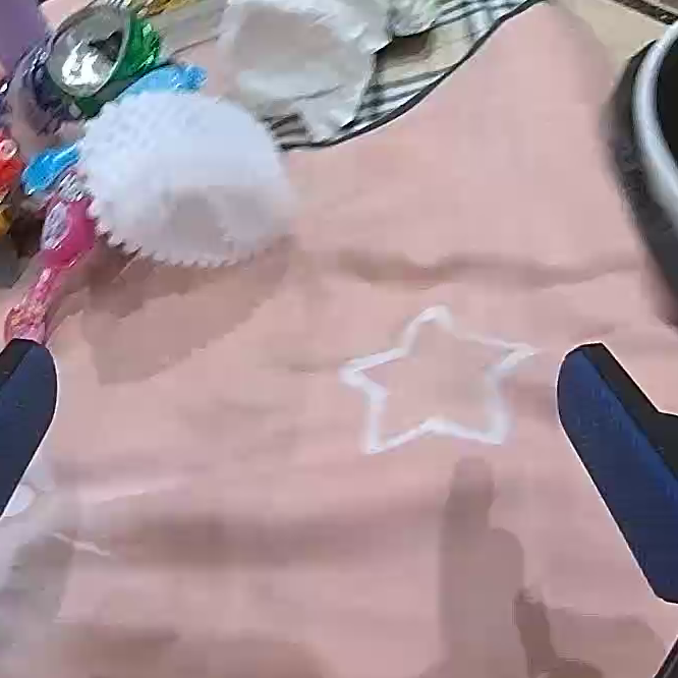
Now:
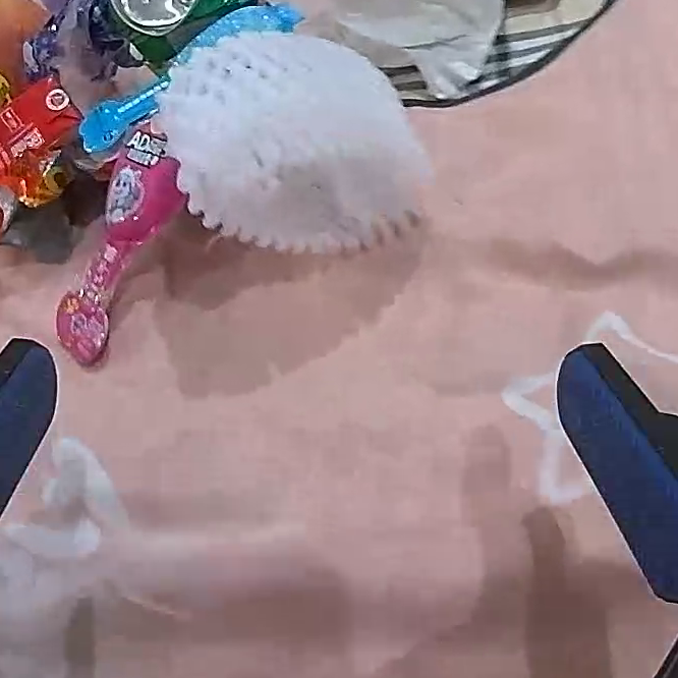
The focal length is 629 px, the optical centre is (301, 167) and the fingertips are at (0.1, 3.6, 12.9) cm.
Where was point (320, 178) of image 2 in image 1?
[204, 208]
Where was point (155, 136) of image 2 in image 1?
[79, 178]
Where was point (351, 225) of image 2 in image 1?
[230, 245]
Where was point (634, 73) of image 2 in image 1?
[483, 110]
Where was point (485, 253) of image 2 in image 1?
[337, 263]
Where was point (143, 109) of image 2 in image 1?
[73, 156]
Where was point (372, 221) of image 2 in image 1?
[247, 241]
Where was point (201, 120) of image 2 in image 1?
[107, 164]
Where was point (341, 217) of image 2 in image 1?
[222, 239]
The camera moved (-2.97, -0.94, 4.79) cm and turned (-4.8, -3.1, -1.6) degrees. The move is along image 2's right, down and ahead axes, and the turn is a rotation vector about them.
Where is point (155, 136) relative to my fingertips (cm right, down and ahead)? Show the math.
In image 1: (79, 178)
Lens distortion: too large to triangulate
Depth by eye: about 22.6 cm
Right of the camera: about -5.4 cm
Down from the camera: about -1.1 cm
Offset = (right, down, depth) - fingertips = (-5.4, -1.1, 22.6) - (0.1, 3.6, 12.9) = (-5.5, -4.7, 9.7) cm
Would the fingertips close on that exact spot? no
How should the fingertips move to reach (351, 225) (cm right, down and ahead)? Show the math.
In image 1: (230, 245)
Lens distortion: small
Without the rotation = (230, 245) rotated by (4.8, 3.1, 1.6) degrees = (263, 190)
Parallax in x = 263 - 351 = -88 px
Pixels from centre = 263 - 301 = -38 px
Depth = (focal length * move right - pixels from centre * move ahead) / parallax = (629 * (-2.97) - (-38) * 4.79) / (-88) = (-1868.13 - (-182.02)) / (-88) = -1686.11 / (-88) = 19.2 cm
Right of the camera = (x - centre x) * depth / focal length = (351 - 301) * 19.2 / 629 = 1.5 cm
Down from the camera = (y - centre y) * depth / focal length = (225 - 167) * 19.2 / 629 = 1.8 cm
Offset = (right, down, depth) - fingertips = (1.5, 1.8, 19.2) - (0.1, 3.6, 12.9) = (1.4, -1.8, 6.3) cm
Would the fingertips close on that exact spot? no
